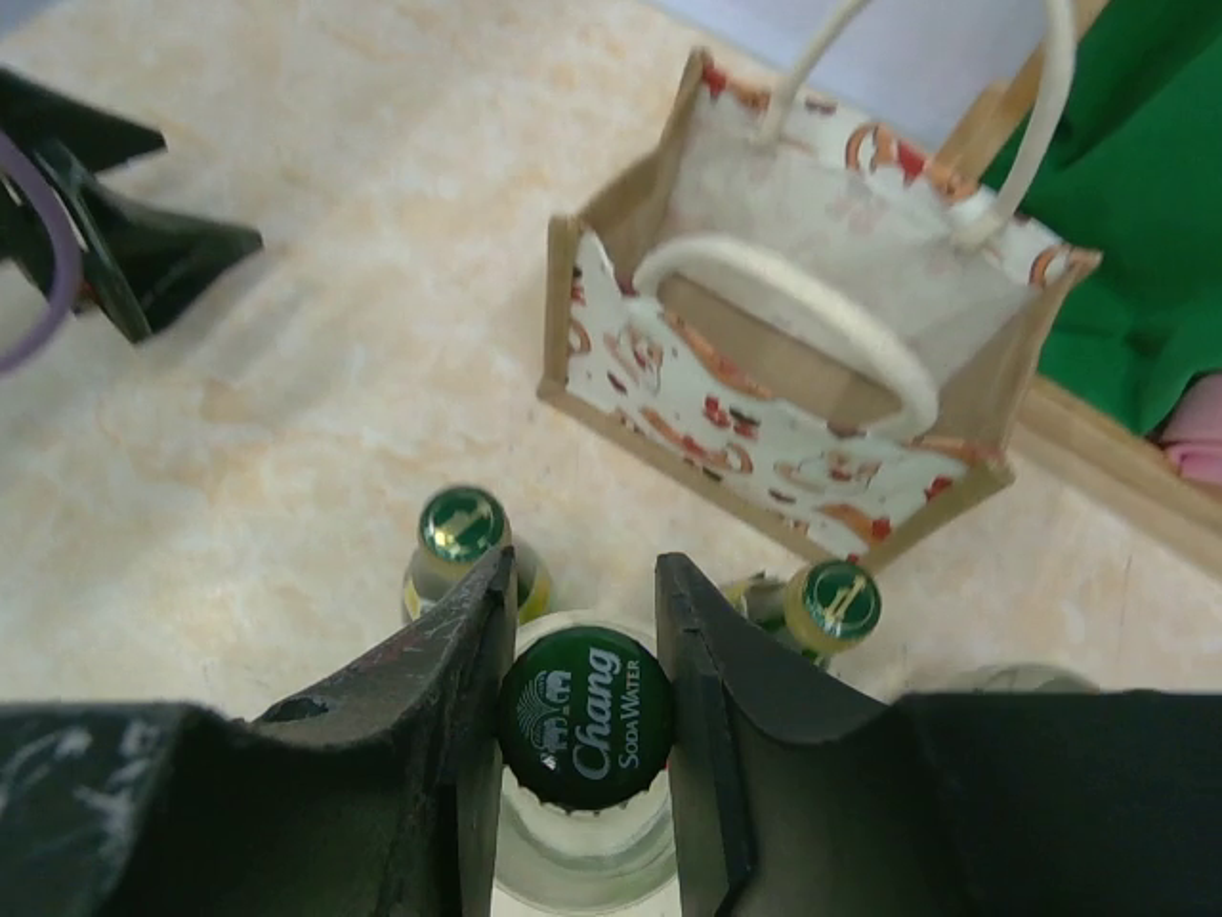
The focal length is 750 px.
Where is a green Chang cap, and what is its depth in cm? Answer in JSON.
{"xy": [587, 717], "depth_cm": 10.9}
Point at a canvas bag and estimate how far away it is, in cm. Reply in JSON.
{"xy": [867, 272], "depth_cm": 41.7}
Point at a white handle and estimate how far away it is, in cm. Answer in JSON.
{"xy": [881, 352], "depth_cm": 20.7}
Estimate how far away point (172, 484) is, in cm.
40.8
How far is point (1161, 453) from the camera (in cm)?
41.7
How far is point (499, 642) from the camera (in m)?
0.125
